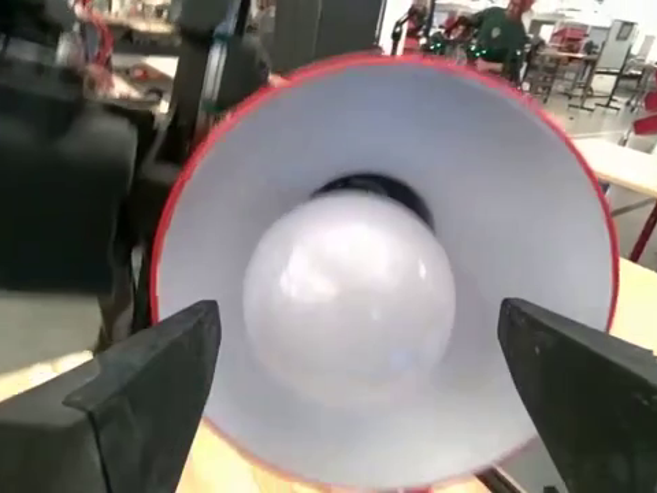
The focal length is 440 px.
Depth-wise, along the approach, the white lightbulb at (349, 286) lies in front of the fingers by 1.7 cm.
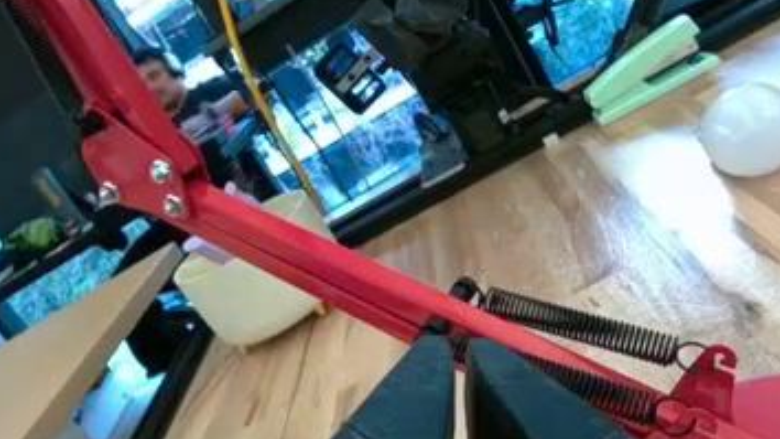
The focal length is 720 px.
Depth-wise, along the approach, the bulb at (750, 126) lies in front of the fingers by 35.2 cm.
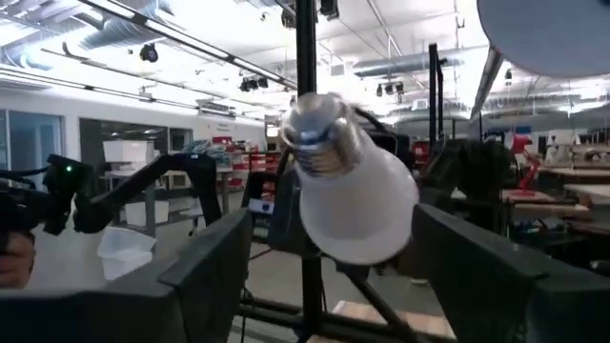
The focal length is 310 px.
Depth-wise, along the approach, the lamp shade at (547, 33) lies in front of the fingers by 10.9 cm.
